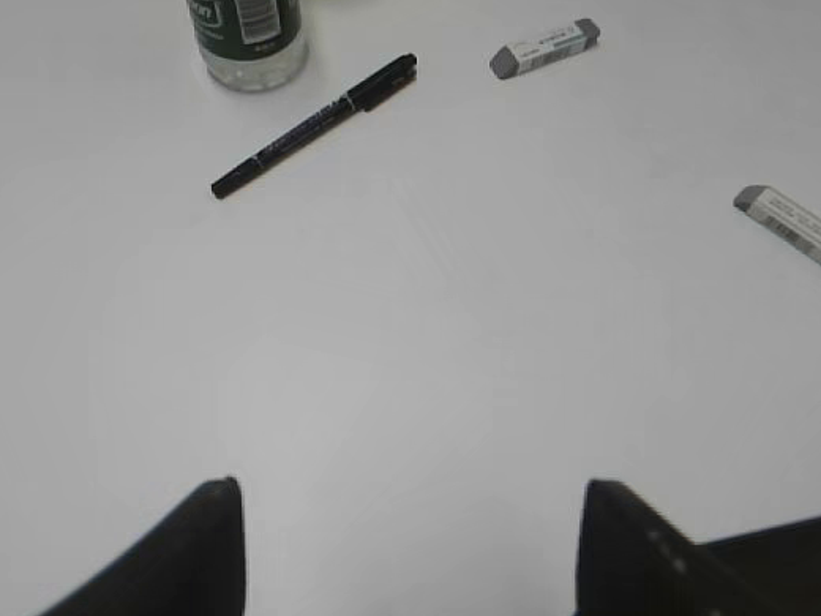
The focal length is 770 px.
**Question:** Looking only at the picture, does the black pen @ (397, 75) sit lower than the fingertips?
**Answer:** no

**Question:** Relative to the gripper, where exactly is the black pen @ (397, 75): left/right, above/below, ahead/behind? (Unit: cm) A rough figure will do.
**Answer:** left by 0 cm, up by 5 cm, forward by 36 cm

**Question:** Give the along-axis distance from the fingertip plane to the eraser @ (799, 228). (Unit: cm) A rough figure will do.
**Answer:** 28 cm

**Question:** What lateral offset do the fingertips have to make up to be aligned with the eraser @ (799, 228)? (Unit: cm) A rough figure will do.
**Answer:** right by 20 cm

